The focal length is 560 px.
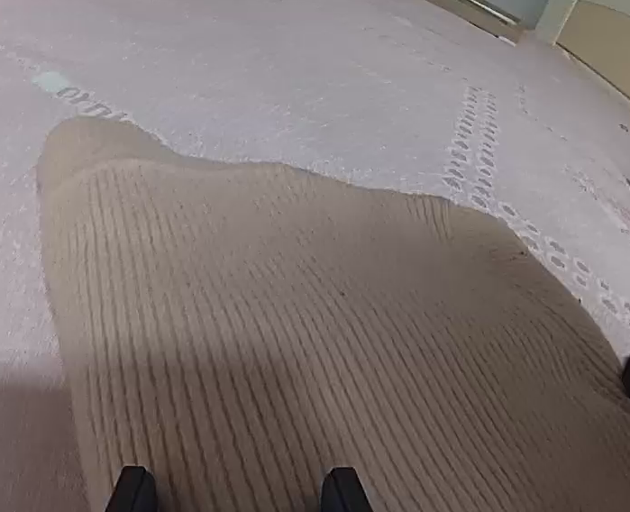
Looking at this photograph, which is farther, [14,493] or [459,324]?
[459,324]

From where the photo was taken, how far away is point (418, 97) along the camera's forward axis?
573 millimetres

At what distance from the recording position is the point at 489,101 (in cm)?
69.3

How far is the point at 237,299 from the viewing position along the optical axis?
0.586 feet

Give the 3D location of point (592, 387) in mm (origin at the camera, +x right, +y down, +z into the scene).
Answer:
(107, 45, 187)

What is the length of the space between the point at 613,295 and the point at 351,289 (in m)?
0.308

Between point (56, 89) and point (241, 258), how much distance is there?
22.6 centimetres

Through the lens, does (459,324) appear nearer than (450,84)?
Yes

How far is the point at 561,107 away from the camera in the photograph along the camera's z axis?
89.1 cm

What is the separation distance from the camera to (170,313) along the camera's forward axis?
0.547 ft

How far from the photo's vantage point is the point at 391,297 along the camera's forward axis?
200mm

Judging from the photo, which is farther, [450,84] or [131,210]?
[450,84]

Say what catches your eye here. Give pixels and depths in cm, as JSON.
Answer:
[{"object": "beige ribbed knit garment", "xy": [293, 331], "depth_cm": 17.4}]

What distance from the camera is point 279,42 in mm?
557

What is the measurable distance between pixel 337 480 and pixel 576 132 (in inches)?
32.96

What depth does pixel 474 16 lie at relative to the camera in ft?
4.178

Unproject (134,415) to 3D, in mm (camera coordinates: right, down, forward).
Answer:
(-47, 42, 136)

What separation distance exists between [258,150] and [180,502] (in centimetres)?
26.4
